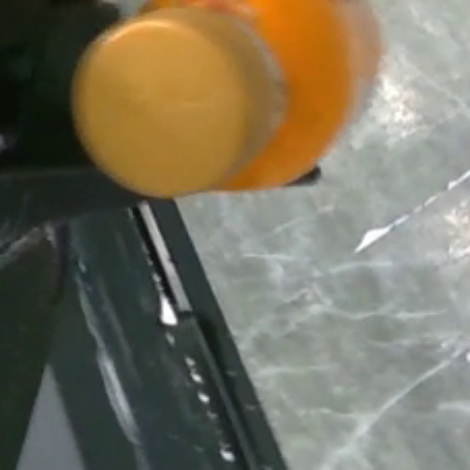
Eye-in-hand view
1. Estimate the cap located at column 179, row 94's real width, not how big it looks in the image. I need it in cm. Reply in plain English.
The cap located at column 179, row 94 measures 4.3 centimeters across.
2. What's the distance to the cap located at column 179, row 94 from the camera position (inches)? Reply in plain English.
Relative to the camera, the cap located at column 179, row 94 sits at a depth of 6.6 inches.
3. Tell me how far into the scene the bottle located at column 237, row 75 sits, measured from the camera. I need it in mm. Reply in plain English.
Seen from the camera, the bottle located at column 237, row 75 lies at a depth of 164 millimeters.
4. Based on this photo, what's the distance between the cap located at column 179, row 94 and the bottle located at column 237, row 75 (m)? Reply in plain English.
The 3D distance between the cap located at column 179, row 94 and the bottle located at column 237, row 75 comes to 0.013 meters.
